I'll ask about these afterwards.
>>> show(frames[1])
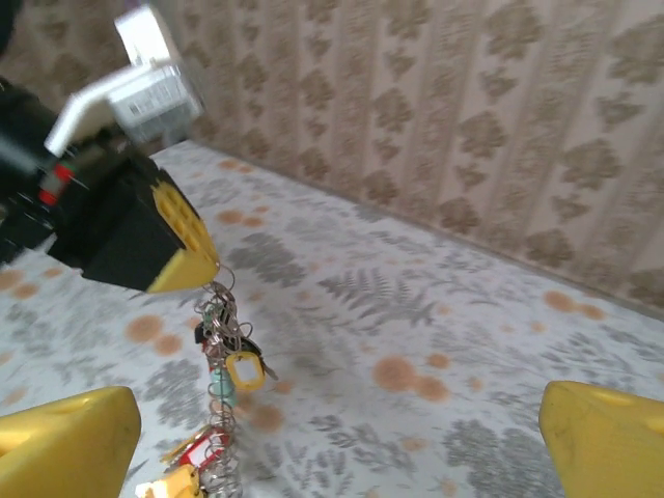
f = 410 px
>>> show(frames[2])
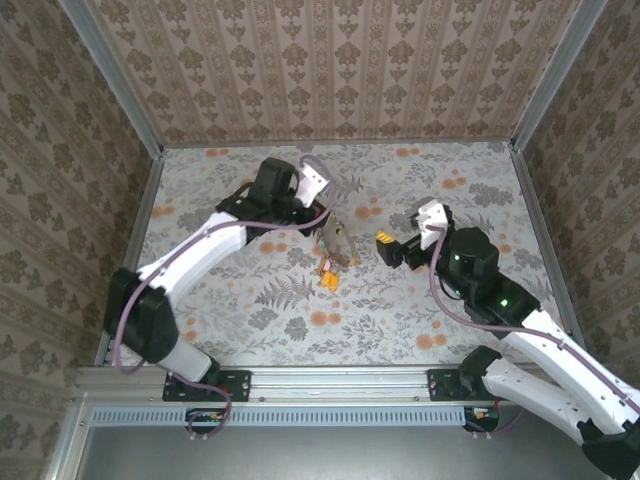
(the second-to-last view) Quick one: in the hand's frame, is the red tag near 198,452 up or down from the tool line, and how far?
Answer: That's 23.7 cm down, gripper frame.
